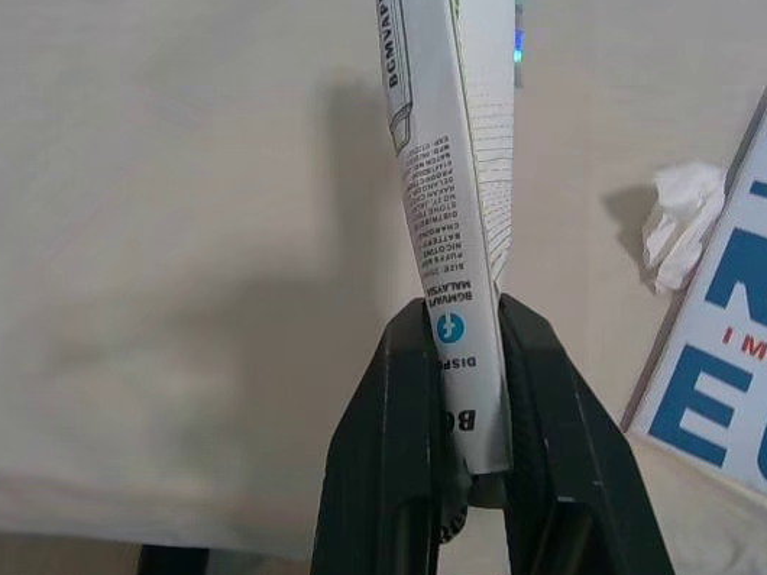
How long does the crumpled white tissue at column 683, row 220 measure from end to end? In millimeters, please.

approximately 53 millimeters

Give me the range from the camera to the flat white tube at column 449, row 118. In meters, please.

approximately 0.093 meters

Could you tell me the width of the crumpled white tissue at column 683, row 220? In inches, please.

approximately 1.1 inches

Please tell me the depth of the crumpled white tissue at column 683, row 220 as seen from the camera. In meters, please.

approximately 0.237 meters

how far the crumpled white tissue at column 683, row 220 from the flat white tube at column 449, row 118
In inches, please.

approximately 7.1 inches

